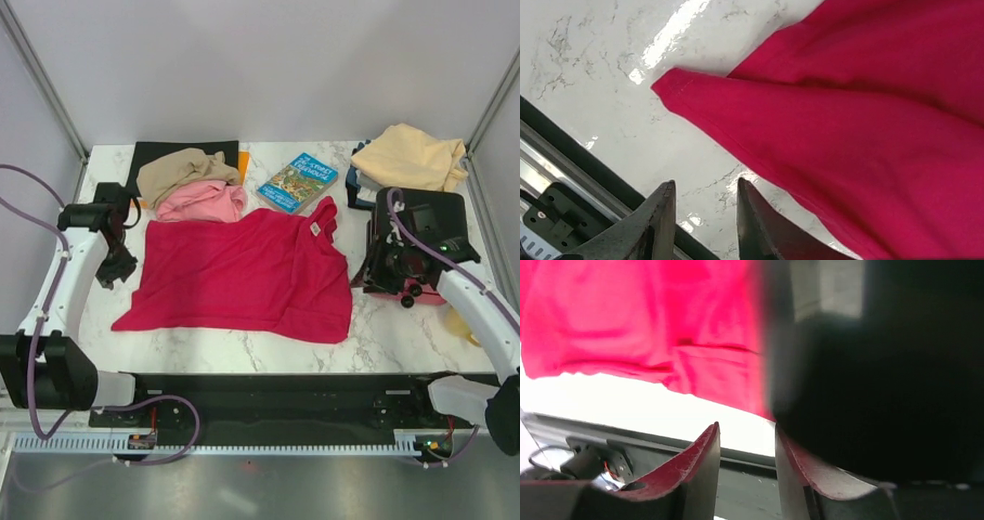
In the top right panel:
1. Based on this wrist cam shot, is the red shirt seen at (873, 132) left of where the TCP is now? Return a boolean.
False
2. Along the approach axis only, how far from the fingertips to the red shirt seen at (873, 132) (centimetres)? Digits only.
10
